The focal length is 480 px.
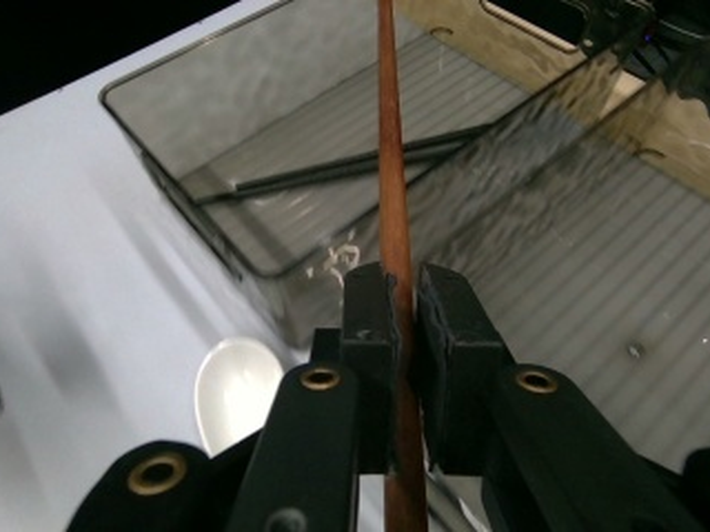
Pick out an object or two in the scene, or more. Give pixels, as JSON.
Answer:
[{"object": "brown chopstick", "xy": [389, 145]}]

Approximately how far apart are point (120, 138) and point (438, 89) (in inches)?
8.94

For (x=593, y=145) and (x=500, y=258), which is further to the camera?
(x=500, y=258)

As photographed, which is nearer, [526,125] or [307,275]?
[307,275]

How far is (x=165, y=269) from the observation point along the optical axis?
276mm

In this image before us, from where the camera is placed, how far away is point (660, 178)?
292mm

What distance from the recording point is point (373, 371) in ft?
0.236

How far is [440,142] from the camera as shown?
31.3 cm

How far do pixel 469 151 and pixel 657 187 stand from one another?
5.85 inches

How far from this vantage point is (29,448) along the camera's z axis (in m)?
0.226

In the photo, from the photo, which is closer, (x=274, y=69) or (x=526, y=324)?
(x=526, y=324)

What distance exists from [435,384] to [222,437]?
166 millimetres

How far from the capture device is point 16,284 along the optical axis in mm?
277

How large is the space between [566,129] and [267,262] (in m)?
0.191

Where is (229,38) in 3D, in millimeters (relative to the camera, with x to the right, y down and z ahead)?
(-72, -131, 276)

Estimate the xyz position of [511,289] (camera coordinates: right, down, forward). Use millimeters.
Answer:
(83, 12, 257)

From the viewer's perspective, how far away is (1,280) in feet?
0.916

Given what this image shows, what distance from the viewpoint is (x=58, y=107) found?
0.359 meters
